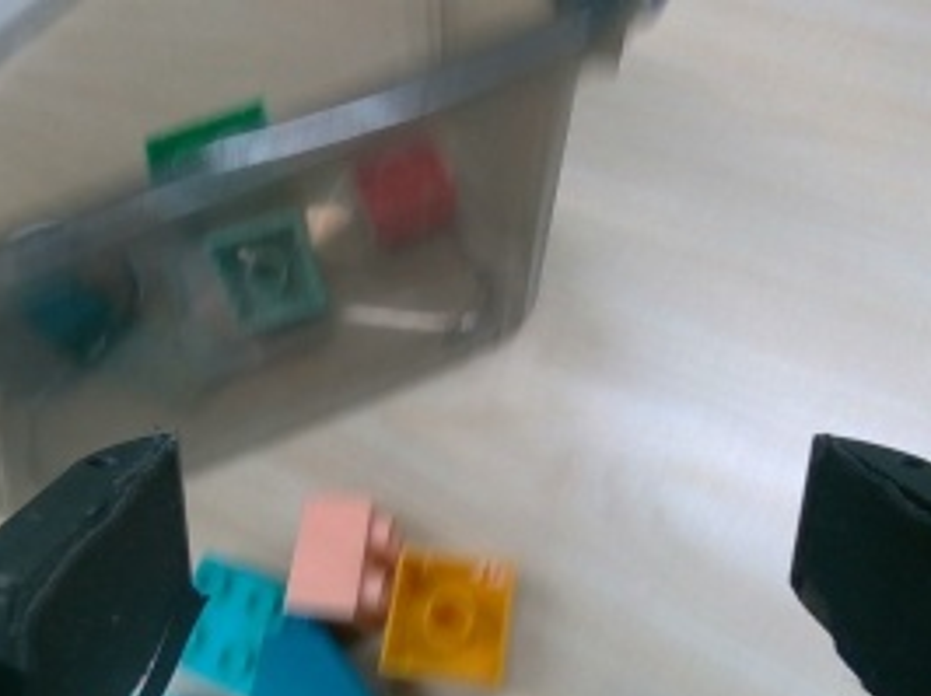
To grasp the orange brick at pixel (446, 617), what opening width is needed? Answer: approximately 3.2 centimetres
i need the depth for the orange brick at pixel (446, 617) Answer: approximately 20.4 centimetres
